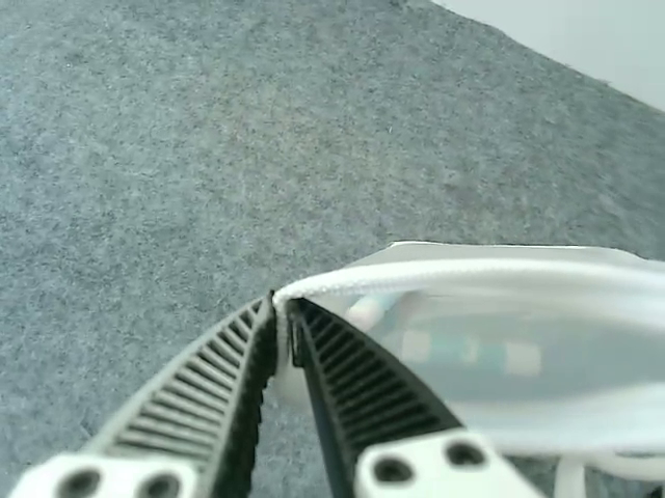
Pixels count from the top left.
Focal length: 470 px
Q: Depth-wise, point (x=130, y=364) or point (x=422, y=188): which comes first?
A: Point (x=130, y=364).
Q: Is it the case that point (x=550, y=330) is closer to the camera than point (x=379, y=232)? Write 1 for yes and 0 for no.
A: 1
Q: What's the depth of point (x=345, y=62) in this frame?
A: 15.2 inches.
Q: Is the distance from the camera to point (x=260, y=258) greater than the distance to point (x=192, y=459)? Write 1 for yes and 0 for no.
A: 1
